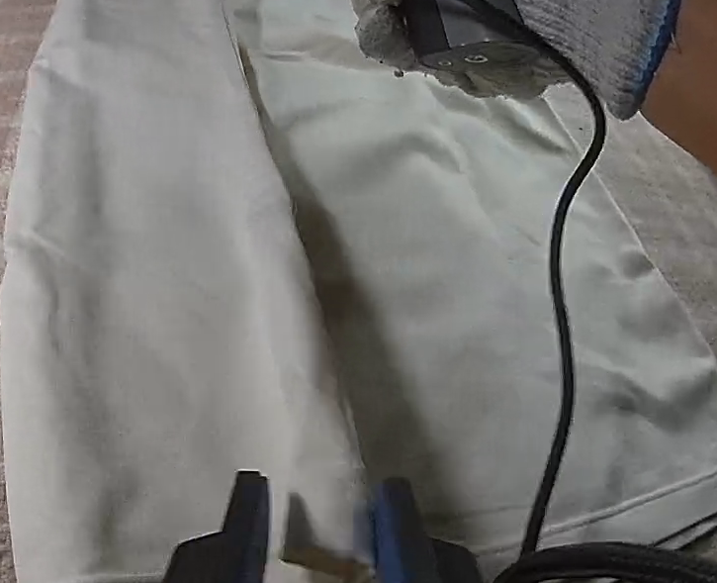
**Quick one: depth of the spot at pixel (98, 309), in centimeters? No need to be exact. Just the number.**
17

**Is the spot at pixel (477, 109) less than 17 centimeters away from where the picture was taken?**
no

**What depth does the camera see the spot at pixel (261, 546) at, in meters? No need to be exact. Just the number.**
0.10

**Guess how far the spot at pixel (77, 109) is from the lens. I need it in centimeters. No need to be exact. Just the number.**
22

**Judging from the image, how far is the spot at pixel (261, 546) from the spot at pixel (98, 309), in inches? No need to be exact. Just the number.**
4

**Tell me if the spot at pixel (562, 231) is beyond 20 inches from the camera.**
no

